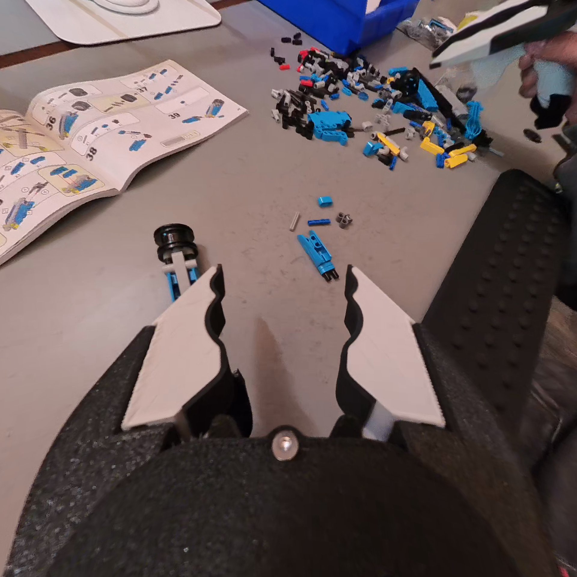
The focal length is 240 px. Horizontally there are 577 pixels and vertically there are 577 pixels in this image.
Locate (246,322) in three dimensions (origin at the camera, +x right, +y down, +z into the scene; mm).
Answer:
(-35, 28, 200)

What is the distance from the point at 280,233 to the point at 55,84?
29.3 centimetres

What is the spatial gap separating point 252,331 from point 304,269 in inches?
3.03

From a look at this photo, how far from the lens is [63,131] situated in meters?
0.23

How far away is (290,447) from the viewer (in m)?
0.05

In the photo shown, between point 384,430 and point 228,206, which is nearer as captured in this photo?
point 384,430

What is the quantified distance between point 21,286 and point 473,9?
42.28 inches

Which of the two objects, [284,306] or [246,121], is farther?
[246,121]

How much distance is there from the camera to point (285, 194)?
0.26 meters

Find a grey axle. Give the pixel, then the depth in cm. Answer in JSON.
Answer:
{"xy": [294, 221], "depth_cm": 24.6}

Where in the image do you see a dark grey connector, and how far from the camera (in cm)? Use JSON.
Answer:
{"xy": [344, 218], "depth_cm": 25.5}

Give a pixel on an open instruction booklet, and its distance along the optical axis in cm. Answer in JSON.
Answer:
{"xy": [93, 125], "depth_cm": 23.0}

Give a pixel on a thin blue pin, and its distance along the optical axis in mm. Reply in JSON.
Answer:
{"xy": [319, 222], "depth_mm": 250}

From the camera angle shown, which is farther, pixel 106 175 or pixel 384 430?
pixel 106 175

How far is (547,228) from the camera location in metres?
0.29

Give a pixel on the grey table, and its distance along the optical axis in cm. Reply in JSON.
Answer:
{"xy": [249, 175], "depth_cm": 26.3}

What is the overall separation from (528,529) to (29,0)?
599 millimetres

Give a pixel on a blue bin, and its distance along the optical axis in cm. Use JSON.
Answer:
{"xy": [337, 22], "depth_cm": 36.6}

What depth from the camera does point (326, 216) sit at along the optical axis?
261 millimetres

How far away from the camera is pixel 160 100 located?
27.6 centimetres

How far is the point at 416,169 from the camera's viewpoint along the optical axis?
0.32 m

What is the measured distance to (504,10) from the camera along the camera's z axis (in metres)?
0.26

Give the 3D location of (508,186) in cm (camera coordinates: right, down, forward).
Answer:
(28.6, -13.2, 31.5)
